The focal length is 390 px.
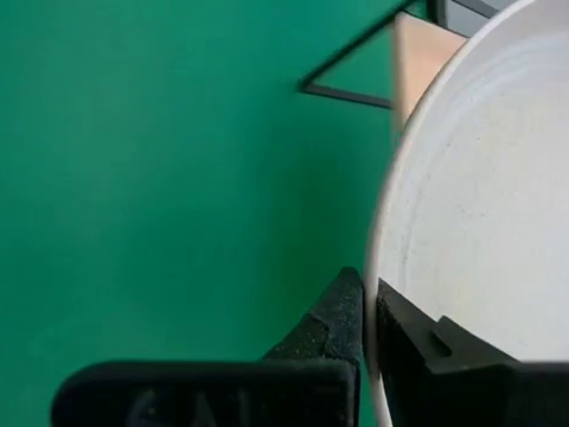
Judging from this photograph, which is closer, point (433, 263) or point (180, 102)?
point (433, 263)

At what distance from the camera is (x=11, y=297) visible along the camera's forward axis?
0.921 ft

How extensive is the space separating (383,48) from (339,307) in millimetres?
465

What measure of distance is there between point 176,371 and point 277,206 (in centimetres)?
35.1

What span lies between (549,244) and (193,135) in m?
0.29

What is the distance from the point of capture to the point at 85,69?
30.7 cm

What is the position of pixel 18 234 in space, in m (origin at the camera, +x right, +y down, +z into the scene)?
(-0.183, 0.014, 0.283)

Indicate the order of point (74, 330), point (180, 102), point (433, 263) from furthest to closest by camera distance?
point (180, 102), point (74, 330), point (433, 263)

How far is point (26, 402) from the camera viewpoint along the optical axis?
283 millimetres

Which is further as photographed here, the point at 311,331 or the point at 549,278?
the point at 549,278

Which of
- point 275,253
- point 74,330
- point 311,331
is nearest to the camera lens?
point 311,331

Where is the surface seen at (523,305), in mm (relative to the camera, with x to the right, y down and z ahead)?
(94, 36, 142)

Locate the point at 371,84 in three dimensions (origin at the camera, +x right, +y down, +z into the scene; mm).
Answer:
(106, -155, 456)

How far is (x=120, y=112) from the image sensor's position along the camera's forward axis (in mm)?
319

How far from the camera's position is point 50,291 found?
292 mm

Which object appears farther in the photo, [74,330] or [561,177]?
[74,330]

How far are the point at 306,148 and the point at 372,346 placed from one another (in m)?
0.33

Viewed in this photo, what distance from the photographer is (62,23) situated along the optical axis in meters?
0.30

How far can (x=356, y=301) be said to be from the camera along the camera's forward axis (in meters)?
0.08

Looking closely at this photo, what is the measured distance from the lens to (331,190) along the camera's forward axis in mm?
422

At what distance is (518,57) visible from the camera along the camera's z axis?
12.3 cm

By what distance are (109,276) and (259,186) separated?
0.490 ft

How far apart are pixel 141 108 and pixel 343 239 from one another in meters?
0.24
